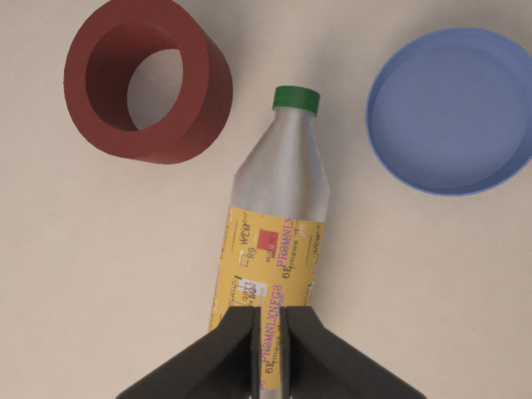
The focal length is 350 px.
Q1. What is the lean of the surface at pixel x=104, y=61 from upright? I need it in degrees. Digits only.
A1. 0

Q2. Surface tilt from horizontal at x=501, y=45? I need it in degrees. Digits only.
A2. 76

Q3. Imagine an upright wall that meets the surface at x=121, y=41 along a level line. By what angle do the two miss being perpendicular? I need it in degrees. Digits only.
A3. 90

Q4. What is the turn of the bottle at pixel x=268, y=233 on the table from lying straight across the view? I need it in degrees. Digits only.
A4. 80

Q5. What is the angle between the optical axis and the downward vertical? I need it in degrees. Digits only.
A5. 13

